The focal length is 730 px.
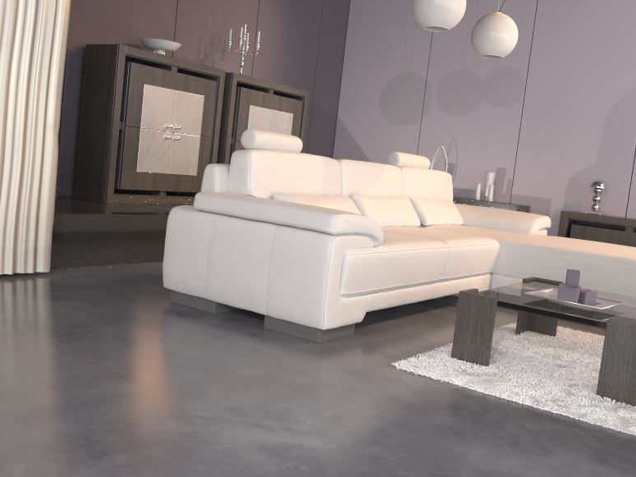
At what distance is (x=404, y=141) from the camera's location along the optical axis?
738 cm

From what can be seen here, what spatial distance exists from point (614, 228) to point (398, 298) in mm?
3467

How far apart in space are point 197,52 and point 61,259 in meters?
2.64

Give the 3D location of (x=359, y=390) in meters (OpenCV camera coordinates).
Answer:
(0.13, 0.49, 2.38)

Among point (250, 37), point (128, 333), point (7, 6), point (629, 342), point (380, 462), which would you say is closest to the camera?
point (380, 462)

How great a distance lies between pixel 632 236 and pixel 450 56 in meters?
2.46

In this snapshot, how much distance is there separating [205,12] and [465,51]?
2558 millimetres

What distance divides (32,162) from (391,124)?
4.55 m

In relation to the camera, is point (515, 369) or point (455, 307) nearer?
point (515, 369)

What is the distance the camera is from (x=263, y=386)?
7.56 feet

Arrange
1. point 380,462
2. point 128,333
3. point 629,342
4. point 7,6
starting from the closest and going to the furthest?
point 380,462 < point 629,342 < point 128,333 < point 7,6

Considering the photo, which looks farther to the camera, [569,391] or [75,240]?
[75,240]

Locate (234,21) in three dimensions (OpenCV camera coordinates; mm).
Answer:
(-728, -1885, 6277)

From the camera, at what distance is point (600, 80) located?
633cm

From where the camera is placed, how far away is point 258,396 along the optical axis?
7.23ft

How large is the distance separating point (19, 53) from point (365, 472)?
105 inches

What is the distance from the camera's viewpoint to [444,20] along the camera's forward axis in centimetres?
409

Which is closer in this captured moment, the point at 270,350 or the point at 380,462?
the point at 380,462

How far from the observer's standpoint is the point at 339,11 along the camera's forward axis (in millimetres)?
7572

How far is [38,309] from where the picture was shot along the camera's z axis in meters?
2.95

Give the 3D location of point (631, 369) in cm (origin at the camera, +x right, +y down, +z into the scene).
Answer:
(107, 45, 254)

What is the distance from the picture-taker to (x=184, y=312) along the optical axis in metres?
3.22

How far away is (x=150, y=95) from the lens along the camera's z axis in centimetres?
508
